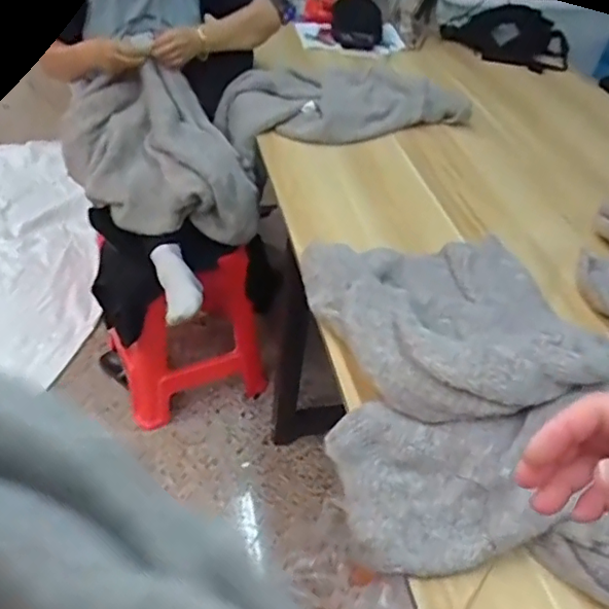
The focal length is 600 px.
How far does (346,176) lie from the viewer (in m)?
1.131

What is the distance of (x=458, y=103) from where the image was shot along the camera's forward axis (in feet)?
4.214

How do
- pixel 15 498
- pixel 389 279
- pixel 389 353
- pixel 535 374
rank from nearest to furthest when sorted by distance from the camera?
pixel 15 498 → pixel 535 374 → pixel 389 353 → pixel 389 279

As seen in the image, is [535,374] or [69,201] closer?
[535,374]

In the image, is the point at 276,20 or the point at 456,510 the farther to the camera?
the point at 276,20

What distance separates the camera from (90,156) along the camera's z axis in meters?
1.309

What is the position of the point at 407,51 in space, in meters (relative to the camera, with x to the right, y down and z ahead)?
(0.270, -0.660, 1.577)

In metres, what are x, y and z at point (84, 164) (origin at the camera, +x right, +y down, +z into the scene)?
(-0.478, -0.306, 1.314)

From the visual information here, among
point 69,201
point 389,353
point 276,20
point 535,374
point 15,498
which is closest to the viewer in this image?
point 15,498

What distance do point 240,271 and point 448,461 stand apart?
2.541 ft

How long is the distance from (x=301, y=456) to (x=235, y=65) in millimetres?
974

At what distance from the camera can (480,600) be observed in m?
0.612

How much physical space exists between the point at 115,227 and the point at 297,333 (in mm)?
492

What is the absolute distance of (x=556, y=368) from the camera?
65.8 centimetres

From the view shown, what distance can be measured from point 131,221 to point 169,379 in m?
0.424

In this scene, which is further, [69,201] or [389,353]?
[69,201]

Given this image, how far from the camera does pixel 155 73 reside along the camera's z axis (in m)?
1.267

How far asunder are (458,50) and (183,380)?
1.069 m

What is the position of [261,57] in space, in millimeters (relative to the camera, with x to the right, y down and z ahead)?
(-118, -683, 1667)

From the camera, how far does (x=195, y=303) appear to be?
109.9 cm

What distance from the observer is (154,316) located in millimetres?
1370

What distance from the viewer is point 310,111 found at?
1.251 m

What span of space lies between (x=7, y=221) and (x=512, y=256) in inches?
67.84
